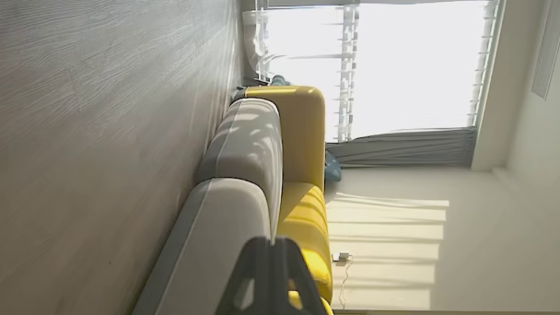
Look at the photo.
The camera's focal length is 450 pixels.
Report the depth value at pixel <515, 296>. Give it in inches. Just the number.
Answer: 101.5
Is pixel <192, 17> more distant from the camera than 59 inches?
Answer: yes
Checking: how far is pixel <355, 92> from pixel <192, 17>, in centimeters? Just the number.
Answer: 223.0
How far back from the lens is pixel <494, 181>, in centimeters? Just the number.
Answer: 395.5
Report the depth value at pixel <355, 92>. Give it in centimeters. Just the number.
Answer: 401.2
